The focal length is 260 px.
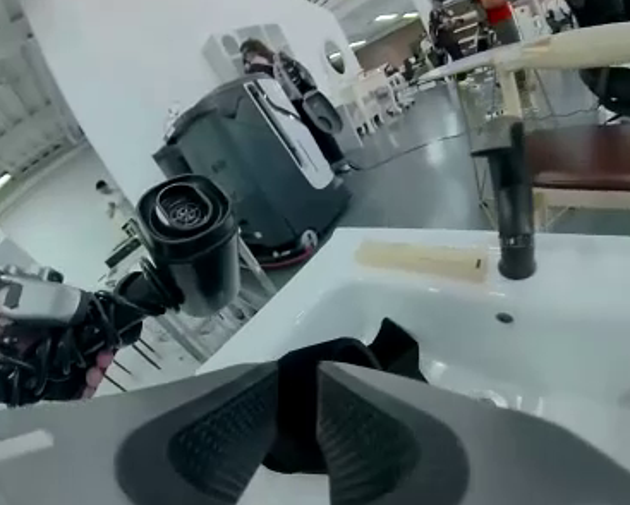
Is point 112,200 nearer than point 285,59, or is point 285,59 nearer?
point 285,59

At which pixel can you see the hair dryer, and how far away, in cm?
[184,246], 15.1 cm

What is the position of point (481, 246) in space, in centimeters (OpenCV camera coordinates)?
(22.8, -0.6, 32.7)

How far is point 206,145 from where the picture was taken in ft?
4.184

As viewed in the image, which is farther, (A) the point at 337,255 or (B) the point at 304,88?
(B) the point at 304,88

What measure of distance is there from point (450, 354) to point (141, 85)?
2760 millimetres

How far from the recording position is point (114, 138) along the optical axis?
4.109ft

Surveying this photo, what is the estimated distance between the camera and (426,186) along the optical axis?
1559mm

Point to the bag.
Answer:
(349, 358)

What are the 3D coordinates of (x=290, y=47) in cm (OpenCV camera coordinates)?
(-27.4, -259.9, 275.1)

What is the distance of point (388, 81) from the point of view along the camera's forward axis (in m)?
3.534

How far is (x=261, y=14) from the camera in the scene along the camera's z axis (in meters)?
2.450

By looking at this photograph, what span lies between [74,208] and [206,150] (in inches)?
151.62

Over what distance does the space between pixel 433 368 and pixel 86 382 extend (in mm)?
426

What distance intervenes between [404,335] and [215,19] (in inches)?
133.55

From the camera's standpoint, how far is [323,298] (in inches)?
17.00

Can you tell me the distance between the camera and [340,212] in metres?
1.696

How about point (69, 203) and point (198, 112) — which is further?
point (69, 203)

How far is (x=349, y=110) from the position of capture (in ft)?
10.022
